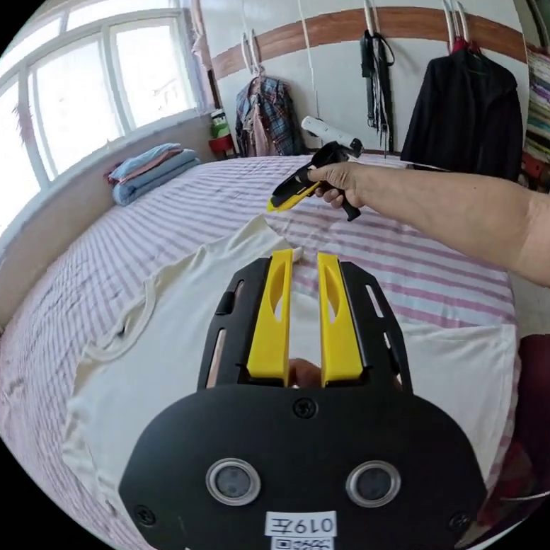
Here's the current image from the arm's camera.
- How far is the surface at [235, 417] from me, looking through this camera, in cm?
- approx. 4.9 centimeters
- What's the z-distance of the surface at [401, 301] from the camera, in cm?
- approx. 23.4 centimeters
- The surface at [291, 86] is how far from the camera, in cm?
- approx. 95.1 centimeters
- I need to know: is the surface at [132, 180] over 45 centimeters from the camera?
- yes
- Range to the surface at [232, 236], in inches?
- approx. 16.9 inches
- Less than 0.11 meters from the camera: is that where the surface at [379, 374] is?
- yes
